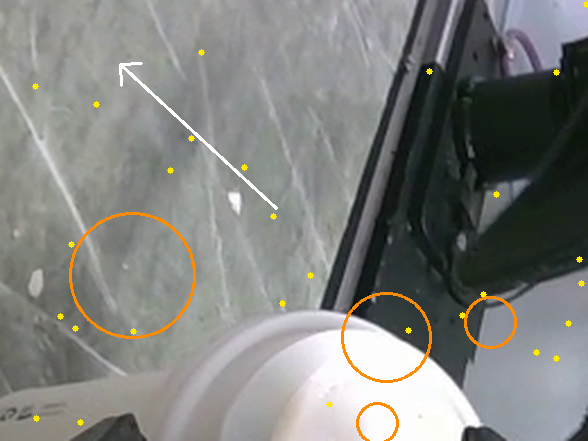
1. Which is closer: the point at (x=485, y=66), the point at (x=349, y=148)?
The point at (x=349, y=148).
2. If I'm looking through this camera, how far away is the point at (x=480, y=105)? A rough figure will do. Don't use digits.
Fifty-three centimetres.
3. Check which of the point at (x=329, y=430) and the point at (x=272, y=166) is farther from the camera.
The point at (x=272, y=166).
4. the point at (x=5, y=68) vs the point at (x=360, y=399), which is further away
The point at (x=5, y=68).
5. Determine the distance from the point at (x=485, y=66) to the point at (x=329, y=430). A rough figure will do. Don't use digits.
Forty-six centimetres.
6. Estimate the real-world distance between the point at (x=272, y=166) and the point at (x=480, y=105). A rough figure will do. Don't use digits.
Twenty centimetres.
